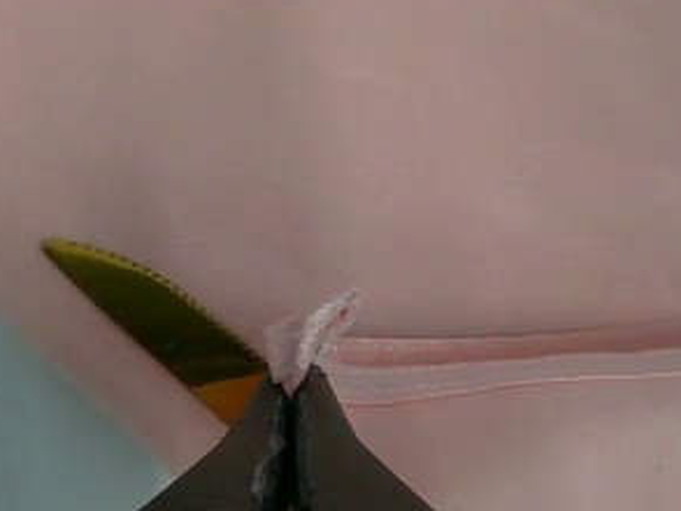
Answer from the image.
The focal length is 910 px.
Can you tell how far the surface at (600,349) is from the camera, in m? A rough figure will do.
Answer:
0.22
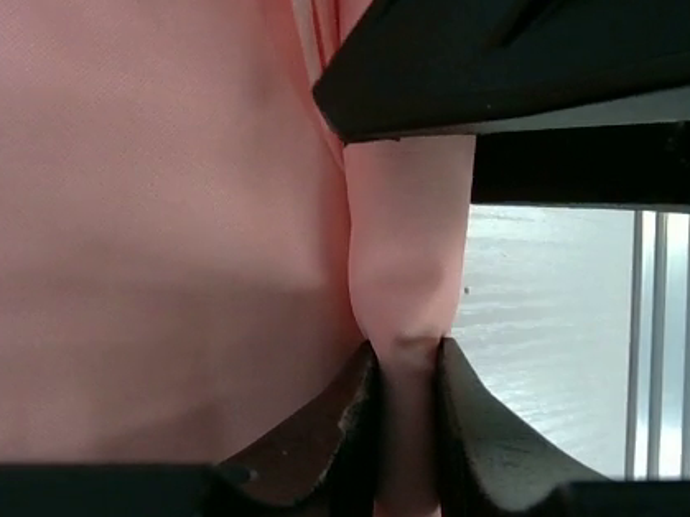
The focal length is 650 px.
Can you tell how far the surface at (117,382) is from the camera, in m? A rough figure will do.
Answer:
0.12
